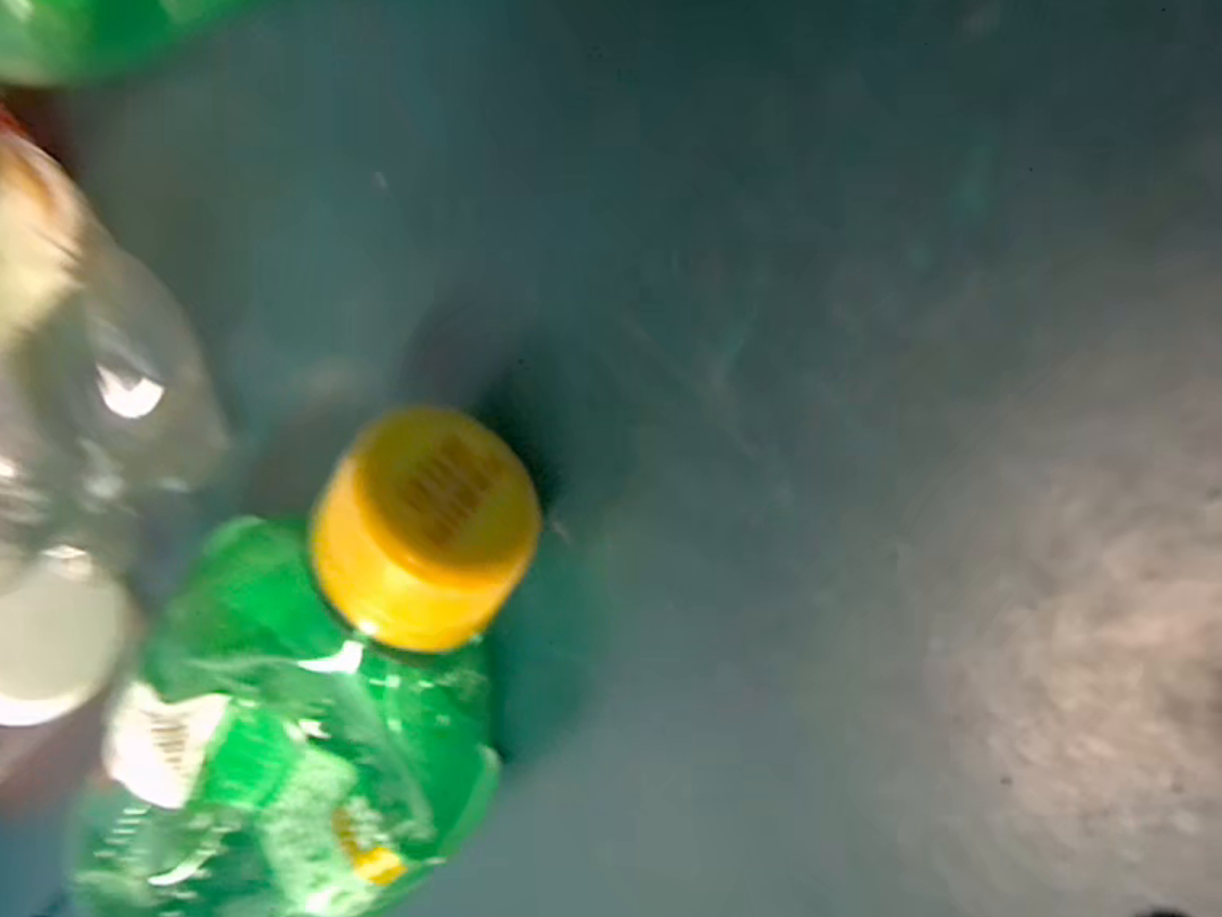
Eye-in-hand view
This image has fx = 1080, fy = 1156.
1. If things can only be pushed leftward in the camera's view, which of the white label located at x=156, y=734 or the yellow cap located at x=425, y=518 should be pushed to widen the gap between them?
The white label.
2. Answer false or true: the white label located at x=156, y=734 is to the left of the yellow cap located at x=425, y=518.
True.
